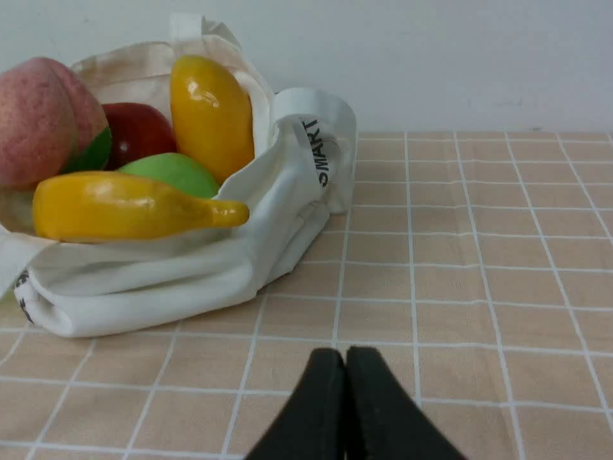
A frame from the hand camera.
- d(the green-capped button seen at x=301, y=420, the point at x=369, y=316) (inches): not visible
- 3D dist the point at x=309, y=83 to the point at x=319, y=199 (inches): 8
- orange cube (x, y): can't see any orange cube
